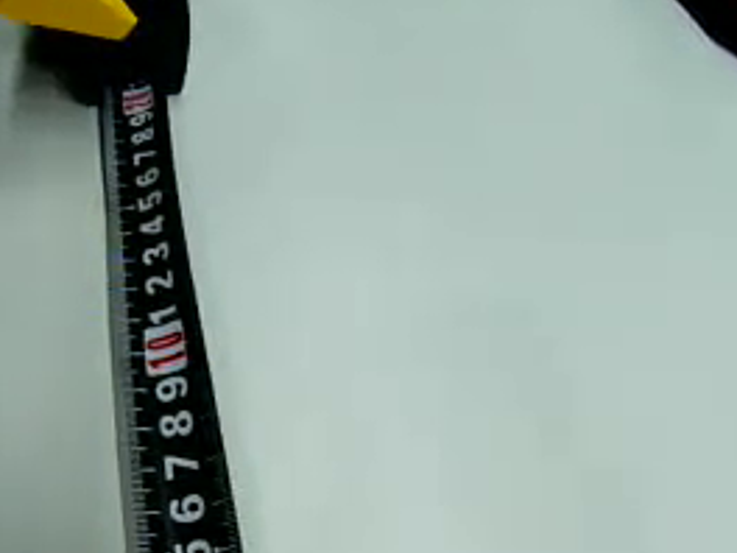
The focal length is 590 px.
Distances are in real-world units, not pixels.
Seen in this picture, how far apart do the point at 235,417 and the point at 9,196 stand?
10.3 centimetres

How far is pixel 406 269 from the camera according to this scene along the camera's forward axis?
17.4 cm

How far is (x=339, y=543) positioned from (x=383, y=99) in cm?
15.5

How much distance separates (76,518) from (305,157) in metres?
0.128

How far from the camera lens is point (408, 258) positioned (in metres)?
0.176

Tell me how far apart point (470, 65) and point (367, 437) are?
17.0cm

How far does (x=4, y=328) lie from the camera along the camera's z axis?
0.450ft

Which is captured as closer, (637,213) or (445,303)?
(445,303)

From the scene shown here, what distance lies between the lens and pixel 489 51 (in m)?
0.252

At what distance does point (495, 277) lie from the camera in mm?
180

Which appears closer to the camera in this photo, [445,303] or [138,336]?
[138,336]

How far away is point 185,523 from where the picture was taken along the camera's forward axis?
0.343 ft

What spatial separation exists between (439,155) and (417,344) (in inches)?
2.99

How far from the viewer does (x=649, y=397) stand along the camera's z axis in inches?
6.82

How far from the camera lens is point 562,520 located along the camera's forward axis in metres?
0.144

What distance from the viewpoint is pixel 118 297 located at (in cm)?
13.6

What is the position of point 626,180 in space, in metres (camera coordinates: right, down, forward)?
(0.106, -0.045, 0.227)

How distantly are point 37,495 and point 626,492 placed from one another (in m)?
0.160

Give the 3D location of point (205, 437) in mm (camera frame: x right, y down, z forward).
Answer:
(-33, 33, 115)

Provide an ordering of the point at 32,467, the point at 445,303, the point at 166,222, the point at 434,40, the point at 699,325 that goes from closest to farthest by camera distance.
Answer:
the point at 32,467 < the point at 166,222 < the point at 445,303 < the point at 699,325 < the point at 434,40

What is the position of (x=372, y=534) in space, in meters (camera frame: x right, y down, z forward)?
(0.002, 0.060, 0.130)

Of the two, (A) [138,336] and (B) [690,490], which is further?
(B) [690,490]

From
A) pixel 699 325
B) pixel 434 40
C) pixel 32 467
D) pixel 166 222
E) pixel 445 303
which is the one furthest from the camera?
pixel 434 40
